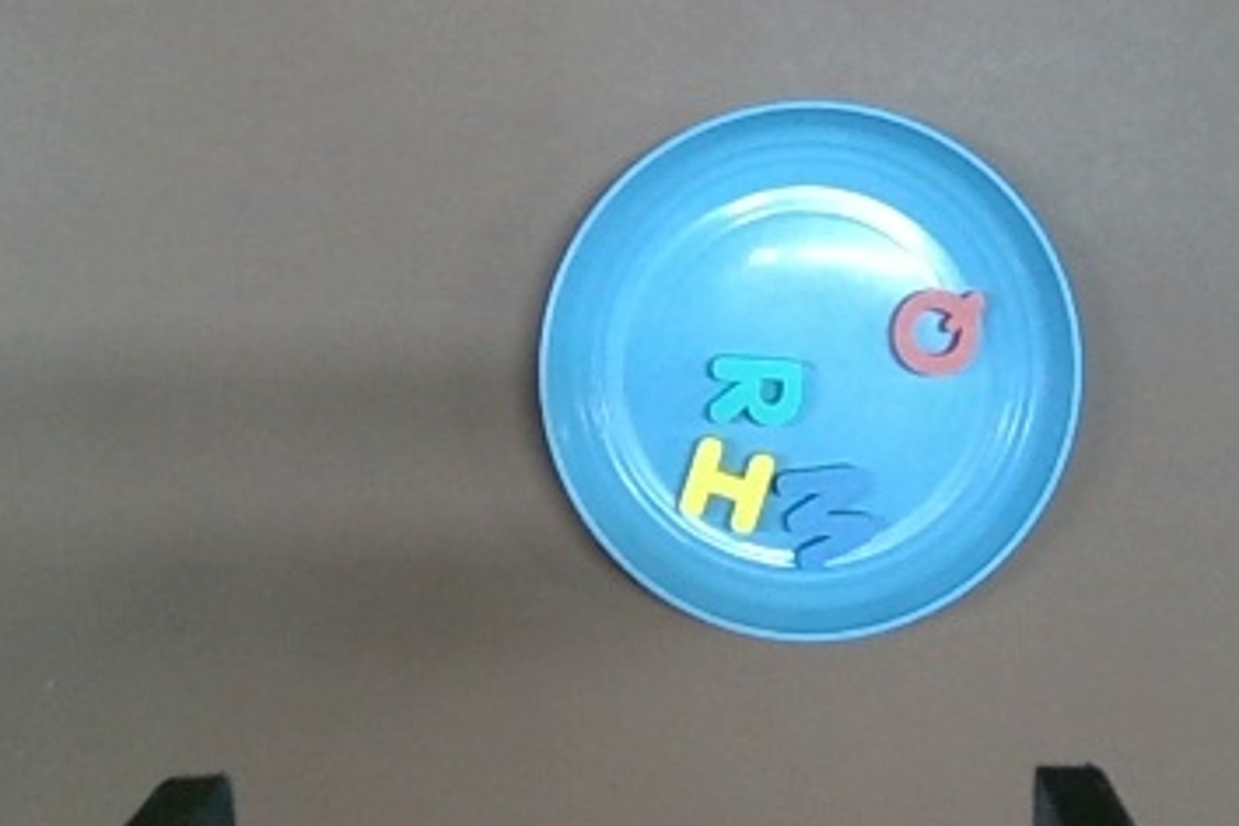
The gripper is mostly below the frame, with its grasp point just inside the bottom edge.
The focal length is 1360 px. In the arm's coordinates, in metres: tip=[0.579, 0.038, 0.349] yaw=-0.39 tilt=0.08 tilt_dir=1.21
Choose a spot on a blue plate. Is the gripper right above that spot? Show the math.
Blue plate: at (810, 327)
Spot straight below the gripper: (694, 419)
Offset right in the image ~ 0.045 m
Offset up in the image ~ 0.033 m
Image right, in the arm's axes = (cos(yaw), sin(yaw)) = (cos(-0.39), sin(-0.39)) = (0.925, -0.380)
Image up, in the arm's axes = (-sin(yaw), cos(yaw)) = (0.380, 0.925)
Move = offset right * image right + offset up * image up = 0.045 * (0.925, -0.380) + 0.033 * (0.380, 0.925) = (0.054, 0.013) m
New position = tip + move = (0.579, 0.038) + (0.054, 0.013) = (0.633, 0.051) m
Distance to move = sqrt(0.054**2 + 0.013**2) = 0.056 m
Lined up (within 0.02 m)? 0.056 >= 0.02, so no
